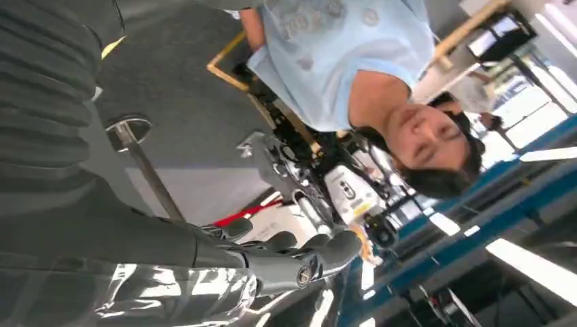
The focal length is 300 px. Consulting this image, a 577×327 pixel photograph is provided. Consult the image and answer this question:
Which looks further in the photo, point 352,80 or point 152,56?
point 152,56

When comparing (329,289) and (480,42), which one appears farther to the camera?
(329,289)

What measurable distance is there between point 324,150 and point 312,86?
51.23 inches

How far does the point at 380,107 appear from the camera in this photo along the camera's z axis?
714mm

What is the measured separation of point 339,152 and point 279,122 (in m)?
0.497

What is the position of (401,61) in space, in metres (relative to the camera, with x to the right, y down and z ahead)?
(0.275, -0.253, 0.713)

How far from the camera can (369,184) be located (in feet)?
6.164

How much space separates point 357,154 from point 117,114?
159.0 centimetres

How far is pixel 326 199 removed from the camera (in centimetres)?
196.8

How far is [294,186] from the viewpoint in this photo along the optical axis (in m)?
2.033

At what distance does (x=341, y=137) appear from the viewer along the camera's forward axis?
2075 millimetres

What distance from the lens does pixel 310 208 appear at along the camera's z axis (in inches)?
78.84

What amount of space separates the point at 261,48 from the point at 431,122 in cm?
48.2

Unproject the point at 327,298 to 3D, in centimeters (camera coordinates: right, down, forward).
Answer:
(60.9, 208.9, 461.4)

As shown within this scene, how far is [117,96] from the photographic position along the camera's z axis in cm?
172.0

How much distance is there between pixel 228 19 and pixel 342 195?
1.283 m

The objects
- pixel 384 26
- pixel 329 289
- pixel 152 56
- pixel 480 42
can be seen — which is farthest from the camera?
pixel 329 289

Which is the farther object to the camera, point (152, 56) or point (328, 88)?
point (152, 56)

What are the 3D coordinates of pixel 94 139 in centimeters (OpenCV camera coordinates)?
(-90.5, -12.3, 135.8)

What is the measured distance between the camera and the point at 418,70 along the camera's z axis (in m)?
0.742

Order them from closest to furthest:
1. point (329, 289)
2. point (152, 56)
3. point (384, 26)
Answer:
point (384, 26) < point (152, 56) < point (329, 289)

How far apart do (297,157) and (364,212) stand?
57.8cm

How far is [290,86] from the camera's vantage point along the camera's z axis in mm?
779
